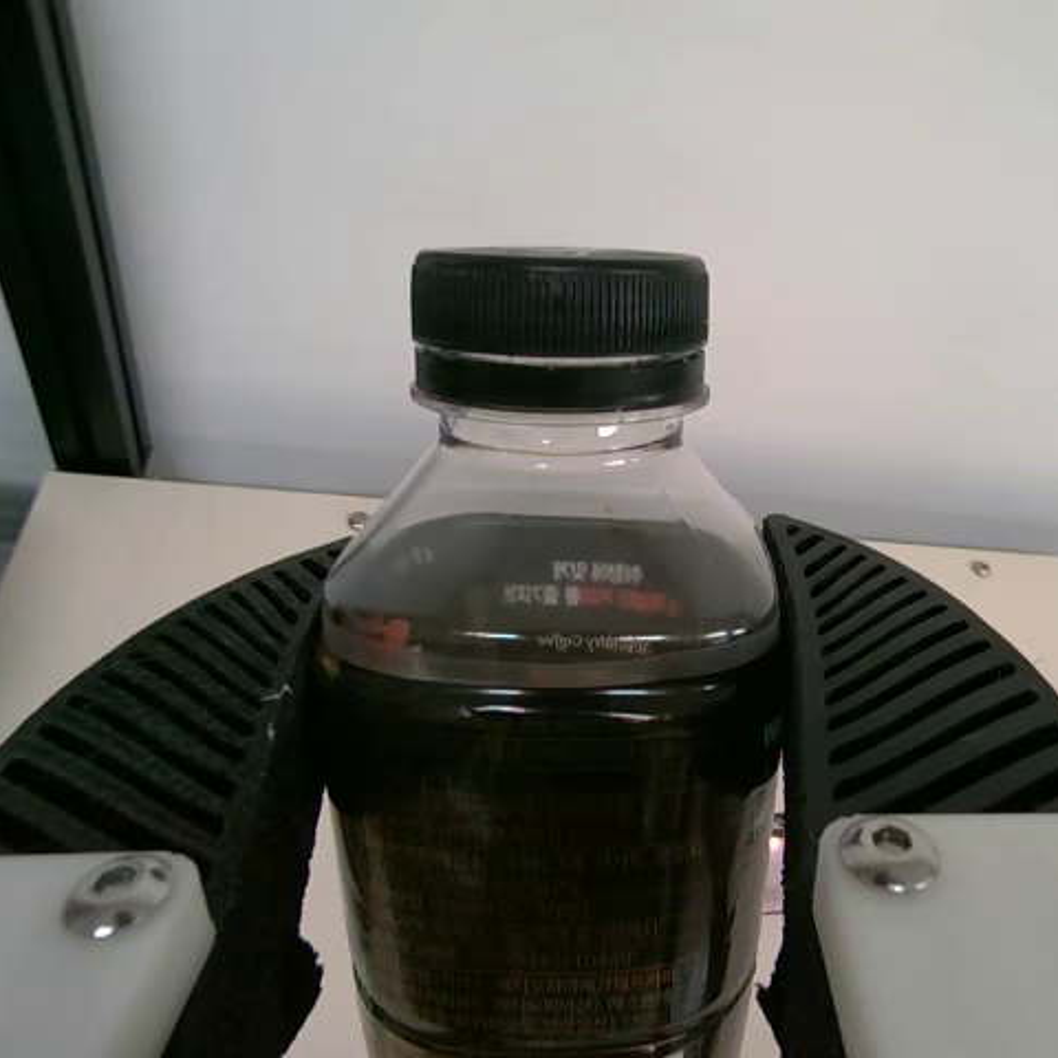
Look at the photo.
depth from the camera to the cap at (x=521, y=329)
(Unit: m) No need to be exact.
Close to 0.09m.
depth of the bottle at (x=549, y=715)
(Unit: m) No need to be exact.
Close to 0.09m.
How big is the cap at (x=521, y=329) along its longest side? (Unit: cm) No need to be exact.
3cm, roughly.
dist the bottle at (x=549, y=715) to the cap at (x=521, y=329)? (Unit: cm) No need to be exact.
Roughly 4cm.
